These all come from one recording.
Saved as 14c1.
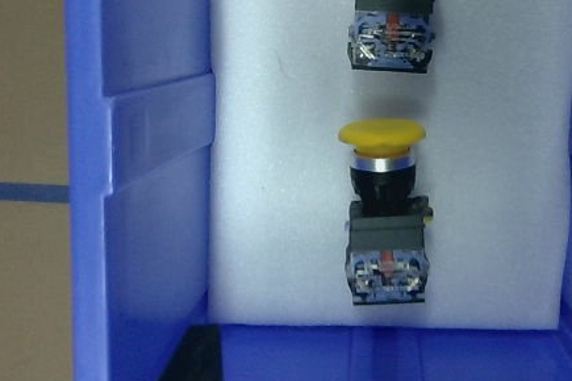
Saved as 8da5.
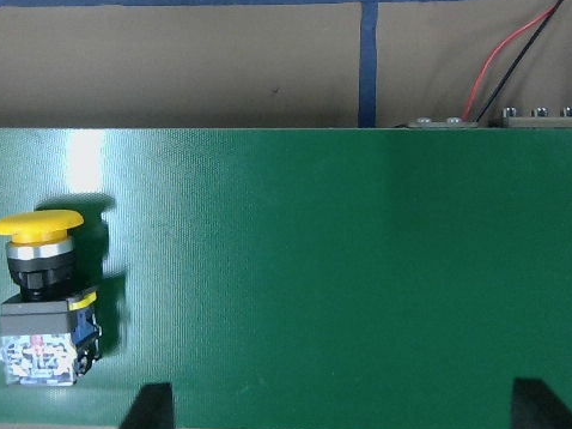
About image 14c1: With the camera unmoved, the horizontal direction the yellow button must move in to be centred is left.
